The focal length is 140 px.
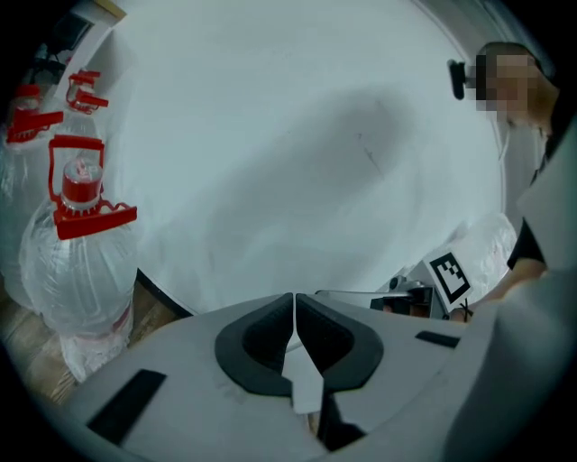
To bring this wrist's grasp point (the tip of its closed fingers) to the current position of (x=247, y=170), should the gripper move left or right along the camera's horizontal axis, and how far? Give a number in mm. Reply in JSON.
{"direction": "left", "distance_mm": 105}

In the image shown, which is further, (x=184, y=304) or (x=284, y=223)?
(x=184, y=304)

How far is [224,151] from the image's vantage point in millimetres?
275

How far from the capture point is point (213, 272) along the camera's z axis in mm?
369

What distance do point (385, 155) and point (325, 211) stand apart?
0.763ft

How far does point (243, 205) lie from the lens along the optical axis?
0.319m

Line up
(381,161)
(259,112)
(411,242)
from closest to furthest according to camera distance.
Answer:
(259,112), (381,161), (411,242)

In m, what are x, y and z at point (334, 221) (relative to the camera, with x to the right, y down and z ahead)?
(0.117, -0.023, 0.344)

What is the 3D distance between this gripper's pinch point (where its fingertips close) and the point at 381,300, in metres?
0.090

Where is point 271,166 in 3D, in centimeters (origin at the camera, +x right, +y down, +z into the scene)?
(-4.0, -14.7, 29.6)

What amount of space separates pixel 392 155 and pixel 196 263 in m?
0.644

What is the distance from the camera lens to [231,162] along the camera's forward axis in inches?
11.23

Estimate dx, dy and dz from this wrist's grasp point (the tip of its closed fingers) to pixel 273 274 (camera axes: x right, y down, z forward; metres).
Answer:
(-0.053, 0.076, 0.272)

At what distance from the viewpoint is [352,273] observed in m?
0.400

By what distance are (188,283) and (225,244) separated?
0.709 ft

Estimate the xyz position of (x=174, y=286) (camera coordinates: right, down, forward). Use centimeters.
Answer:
(-40.5, 19.9, 37.6)

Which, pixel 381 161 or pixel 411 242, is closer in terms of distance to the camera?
pixel 381 161

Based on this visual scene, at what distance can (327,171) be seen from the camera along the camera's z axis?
30.6 cm

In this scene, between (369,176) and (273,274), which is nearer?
(369,176)

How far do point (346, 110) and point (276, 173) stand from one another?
0.244 meters

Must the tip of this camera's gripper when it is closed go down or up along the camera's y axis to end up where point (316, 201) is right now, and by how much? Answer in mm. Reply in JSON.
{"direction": "up", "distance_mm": 124}

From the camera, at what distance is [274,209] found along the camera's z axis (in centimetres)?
32.7

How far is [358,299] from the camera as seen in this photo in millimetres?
122

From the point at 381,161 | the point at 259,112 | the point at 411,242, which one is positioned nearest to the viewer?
the point at 259,112

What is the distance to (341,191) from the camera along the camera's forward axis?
322 millimetres

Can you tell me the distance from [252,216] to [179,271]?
31.4 centimetres

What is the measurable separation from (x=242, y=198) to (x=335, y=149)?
25.4 cm
